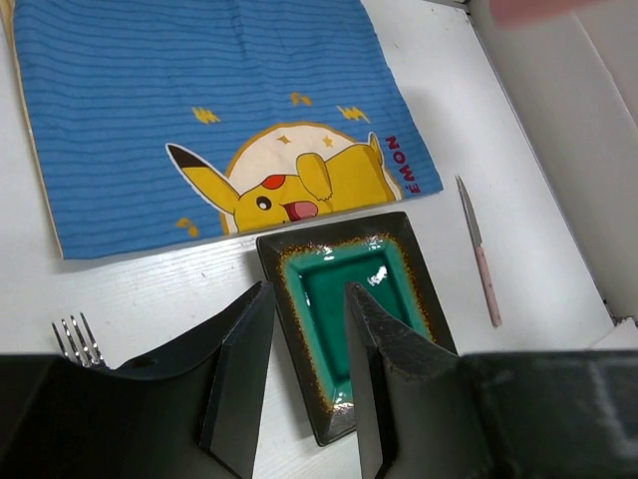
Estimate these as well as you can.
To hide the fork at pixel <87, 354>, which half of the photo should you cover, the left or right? left
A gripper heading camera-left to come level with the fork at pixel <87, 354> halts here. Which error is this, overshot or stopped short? stopped short
